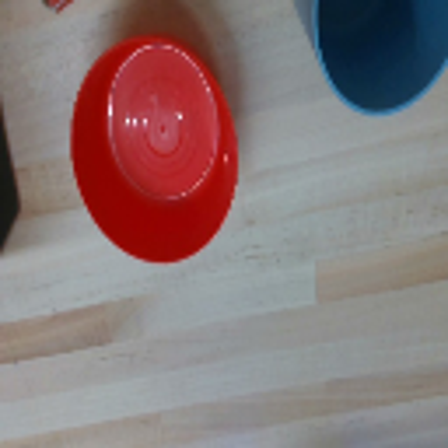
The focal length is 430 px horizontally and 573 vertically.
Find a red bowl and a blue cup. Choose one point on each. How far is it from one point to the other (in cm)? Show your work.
Red bowl: pixel (155, 145), depth: about 34.2 cm
Blue cup: pixel (379, 57), depth: about 27.1 cm
Difference across the image: about 15.4 cm
Depth difference = 34.2 - 27.1 = 7.1 cm
Straight-line distance = sqrt(difference across the image^2 + depth difference^2) = sqrt(15.4^2 + 7.1^2) = 17.0 cm
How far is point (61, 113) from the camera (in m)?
0.33
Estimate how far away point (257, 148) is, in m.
0.34
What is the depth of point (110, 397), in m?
0.44
